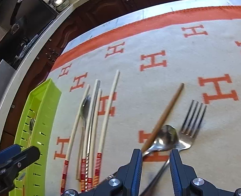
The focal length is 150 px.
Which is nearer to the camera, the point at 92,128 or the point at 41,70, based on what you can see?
the point at 92,128

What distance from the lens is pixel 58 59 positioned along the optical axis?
1.652 feet

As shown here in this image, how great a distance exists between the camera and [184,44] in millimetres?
236

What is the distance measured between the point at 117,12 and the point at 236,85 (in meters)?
0.893

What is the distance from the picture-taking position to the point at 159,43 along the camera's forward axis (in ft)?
0.886

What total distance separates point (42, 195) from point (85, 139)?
155 mm

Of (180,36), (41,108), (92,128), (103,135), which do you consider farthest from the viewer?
(41,108)

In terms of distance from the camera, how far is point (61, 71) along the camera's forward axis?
0.427 metres

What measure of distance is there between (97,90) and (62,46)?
0.602m

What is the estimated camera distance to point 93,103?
259 millimetres

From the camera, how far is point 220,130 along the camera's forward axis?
134 mm

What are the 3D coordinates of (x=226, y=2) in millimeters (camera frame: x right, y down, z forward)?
(271, -295, 276)

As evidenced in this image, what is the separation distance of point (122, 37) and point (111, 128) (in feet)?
0.791

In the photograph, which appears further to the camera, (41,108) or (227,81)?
(41,108)

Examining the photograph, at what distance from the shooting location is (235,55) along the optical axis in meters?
0.173

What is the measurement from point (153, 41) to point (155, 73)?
0.310ft

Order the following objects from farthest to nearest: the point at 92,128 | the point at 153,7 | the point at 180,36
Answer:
the point at 153,7
the point at 180,36
the point at 92,128

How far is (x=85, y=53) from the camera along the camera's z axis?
40.3cm

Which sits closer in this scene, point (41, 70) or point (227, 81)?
point (227, 81)

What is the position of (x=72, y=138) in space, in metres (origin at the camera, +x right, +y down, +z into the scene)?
(-0.088, 0.067, 0.246)

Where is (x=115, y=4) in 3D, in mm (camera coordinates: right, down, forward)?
(-64, -582, 801)

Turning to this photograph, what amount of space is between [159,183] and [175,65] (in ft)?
0.569

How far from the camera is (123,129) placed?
201mm
